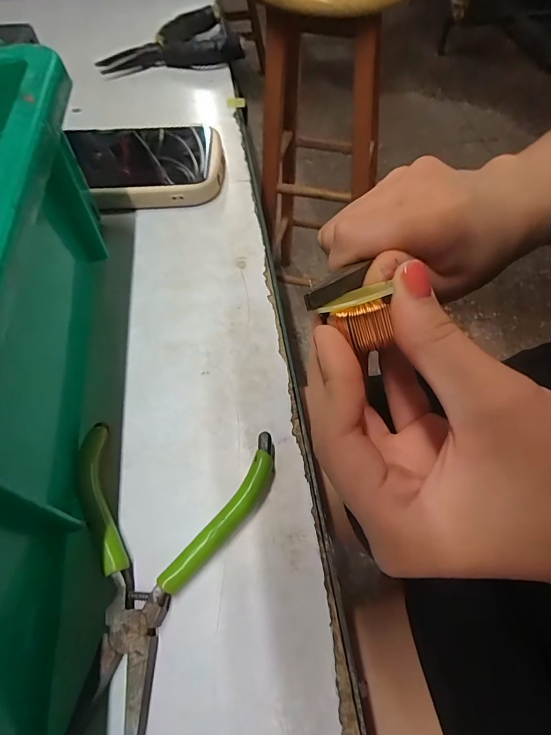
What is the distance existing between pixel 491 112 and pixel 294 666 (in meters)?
2.569

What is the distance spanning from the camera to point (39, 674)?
0.119 metres

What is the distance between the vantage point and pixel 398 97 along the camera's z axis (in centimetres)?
198.5

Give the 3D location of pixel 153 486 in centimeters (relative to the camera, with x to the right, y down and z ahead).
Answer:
(-5.0, 5.1, 15.7)

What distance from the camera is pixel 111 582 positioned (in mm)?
129

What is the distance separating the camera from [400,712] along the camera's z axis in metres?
0.201

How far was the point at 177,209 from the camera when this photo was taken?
269 mm

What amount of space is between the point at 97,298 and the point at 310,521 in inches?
6.40

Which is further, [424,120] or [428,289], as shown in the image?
[424,120]

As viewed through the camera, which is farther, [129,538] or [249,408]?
[249,408]

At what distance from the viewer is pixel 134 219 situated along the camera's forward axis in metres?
0.266

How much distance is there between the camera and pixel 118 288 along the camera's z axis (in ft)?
0.738

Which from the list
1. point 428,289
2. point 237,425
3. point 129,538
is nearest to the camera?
point 428,289

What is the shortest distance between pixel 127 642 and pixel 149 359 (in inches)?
4.87

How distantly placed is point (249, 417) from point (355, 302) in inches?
2.94

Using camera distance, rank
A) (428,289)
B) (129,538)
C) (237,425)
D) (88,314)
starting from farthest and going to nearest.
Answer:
1. (88,314)
2. (237,425)
3. (129,538)
4. (428,289)

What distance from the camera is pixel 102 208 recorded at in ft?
0.894

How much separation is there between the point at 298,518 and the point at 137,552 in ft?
0.207

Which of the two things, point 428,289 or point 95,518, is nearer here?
point 428,289

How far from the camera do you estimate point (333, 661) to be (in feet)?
0.367

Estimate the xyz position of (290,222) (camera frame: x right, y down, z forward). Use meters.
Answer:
(0.052, -0.407, 1.165)

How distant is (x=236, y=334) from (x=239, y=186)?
13.0 cm

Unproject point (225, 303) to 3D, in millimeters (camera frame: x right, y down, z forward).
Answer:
(-26, -32, 216)
